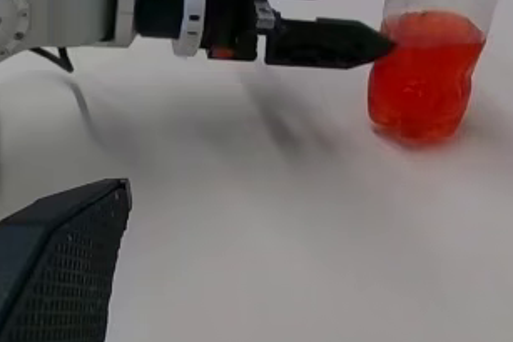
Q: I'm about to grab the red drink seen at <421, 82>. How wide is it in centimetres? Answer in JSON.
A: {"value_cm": 5.7}
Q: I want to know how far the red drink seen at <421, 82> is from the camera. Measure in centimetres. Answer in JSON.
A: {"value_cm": 37.0}
